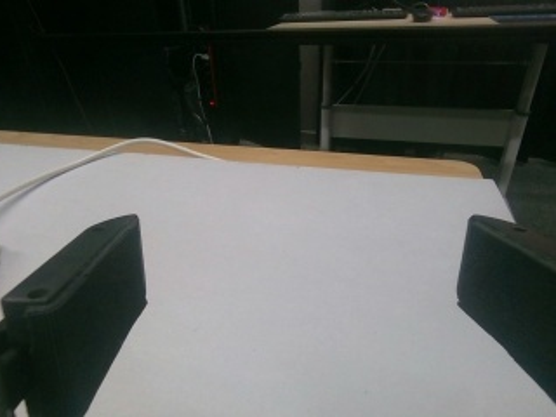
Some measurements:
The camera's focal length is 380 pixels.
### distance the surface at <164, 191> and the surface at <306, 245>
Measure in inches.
6.9 inches

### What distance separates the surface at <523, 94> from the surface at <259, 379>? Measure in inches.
65.6 inches

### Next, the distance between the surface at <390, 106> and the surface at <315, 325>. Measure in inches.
66.3 inches

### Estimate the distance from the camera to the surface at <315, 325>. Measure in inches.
9.1 inches

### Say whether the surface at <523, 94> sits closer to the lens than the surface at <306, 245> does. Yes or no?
no

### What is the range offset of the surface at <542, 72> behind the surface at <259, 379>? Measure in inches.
69.6 inches

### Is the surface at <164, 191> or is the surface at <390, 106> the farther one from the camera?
the surface at <390, 106>

